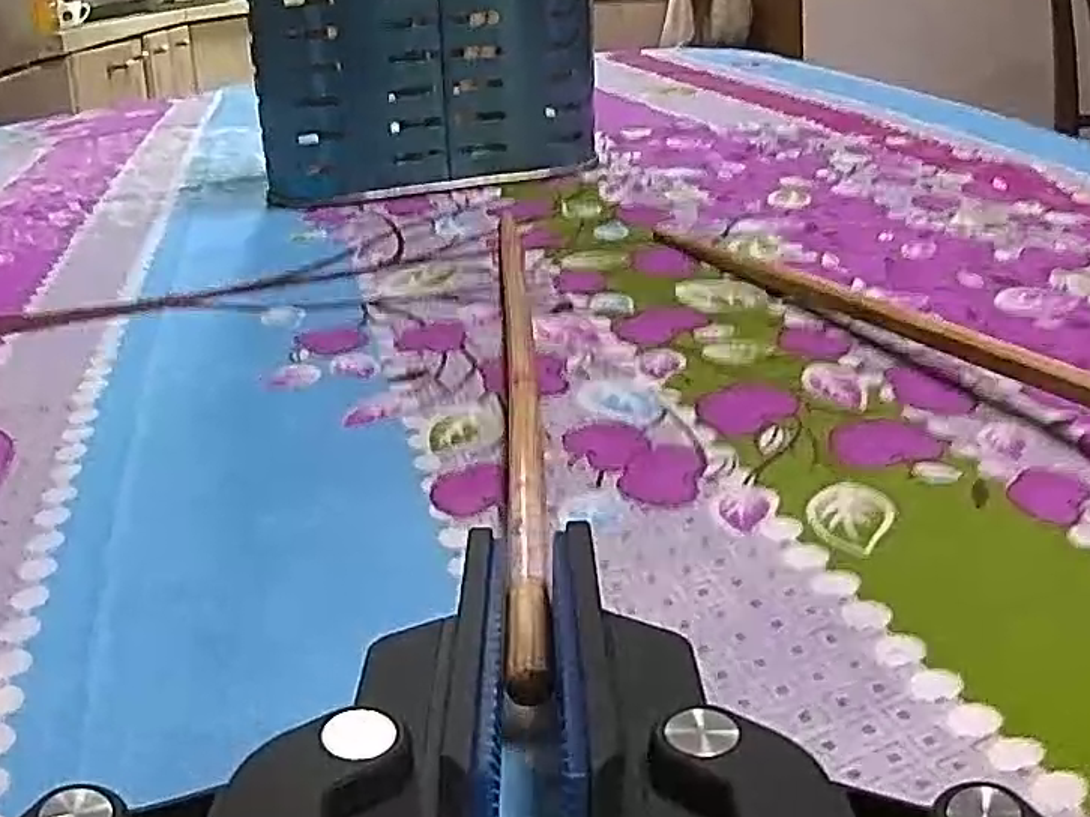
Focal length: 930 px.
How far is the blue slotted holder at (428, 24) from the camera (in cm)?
38.1
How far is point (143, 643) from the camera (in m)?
0.130
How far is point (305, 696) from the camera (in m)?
0.120
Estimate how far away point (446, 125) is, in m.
0.365
